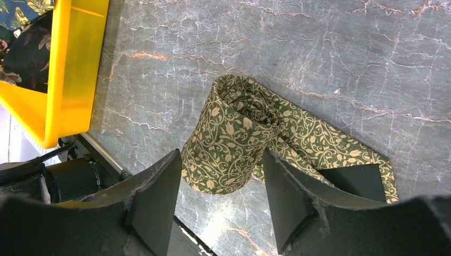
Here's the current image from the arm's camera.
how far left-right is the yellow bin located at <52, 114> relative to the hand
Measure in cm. Approximately 21.1 centimeters to the left.
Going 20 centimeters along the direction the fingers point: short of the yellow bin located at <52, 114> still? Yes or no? No
